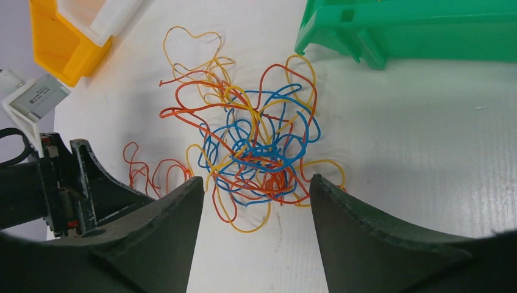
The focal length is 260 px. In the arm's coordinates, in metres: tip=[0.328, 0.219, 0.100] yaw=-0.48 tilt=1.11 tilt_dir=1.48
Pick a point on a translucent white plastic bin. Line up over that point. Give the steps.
Translucent white plastic bin: pixel (99, 18)
Going straight down, the gripper lands at: (319, 178)
Error right in the picture ≈ -0.321 m
Error up in the picture ≈ 0.234 m
Picture right, in the arm's axes = (cos(yaw), sin(yaw)) = (cos(-0.48), sin(-0.48)) = (0.887, -0.462)
Picture up, in the arm's axes = (-sin(yaw), cos(yaw)) = (0.462, 0.887)
Move = error right × picture right + error up × picture up = -0.321 × (0.887, -0.462) + 0.234 × (0.462, 0.887) = (-0.177, 0.356) m
Goal = tip + move = (0.328, 0.219) + (-0.177, 0.356) = (0.151, 0.575) m
Length of the move = √((-0.177)² + 0.356²) = 0.398 m
Lined up to begin with (within 0.02 m)? 0.398 ≥ 0.02, so no
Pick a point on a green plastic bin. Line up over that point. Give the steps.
Green plastic bin: pixel (354, 21)
Going straight down, the gripper lands at: (319, 178)
Error right in the picture ≈ 0.056 m
Error up in the picture ≈ 0.077 m
Picture right, in the arm's axes = (cos(yaw), sin(yaw)) = (cos(-0.48), sin(-0.48)) = (0.887, -0.462)
Picture up, in the arm's axes = (-sin(yaw), cos(yaw)) = (0.462, 0.887)
Move = error right × picture right + error up × picture up = 0.056 × (0.887, -0.462) + 0.077 × (0.462, 0.887) = (0.085, 0.042) m
Goal = tip + move = (0.328, 0.219) + (0.085, 0.042) = (0.413, 0.261) m
Length of the move = √(0.085² + 0.042²) = 0.095 m
Lined up to begin with (within 0.02 m)? 0.095 ≥ 0.02, so no
